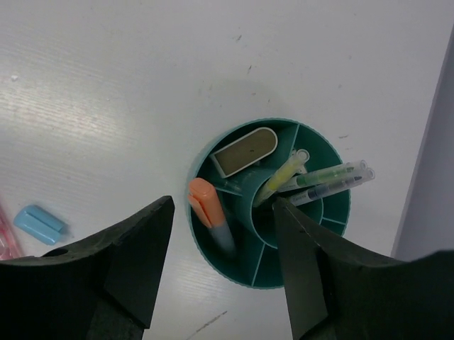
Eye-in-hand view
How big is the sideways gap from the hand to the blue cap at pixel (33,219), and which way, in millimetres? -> Left: 188 mm.
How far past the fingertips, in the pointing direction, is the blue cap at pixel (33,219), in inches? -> 2.0 in.
